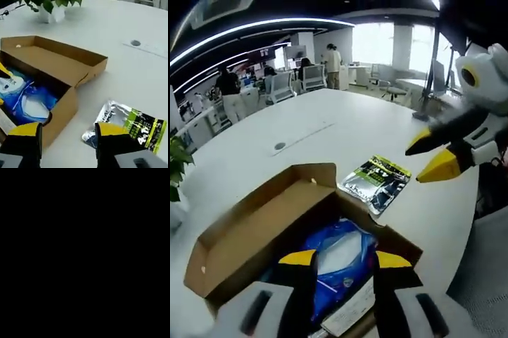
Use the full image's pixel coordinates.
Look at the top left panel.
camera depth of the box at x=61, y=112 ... 22.7cm
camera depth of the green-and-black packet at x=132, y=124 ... 26.2cm
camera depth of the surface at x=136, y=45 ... 44.3cm
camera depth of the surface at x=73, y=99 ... 24.9cm
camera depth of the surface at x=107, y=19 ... 60.6cm
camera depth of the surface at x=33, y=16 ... 76.5cm
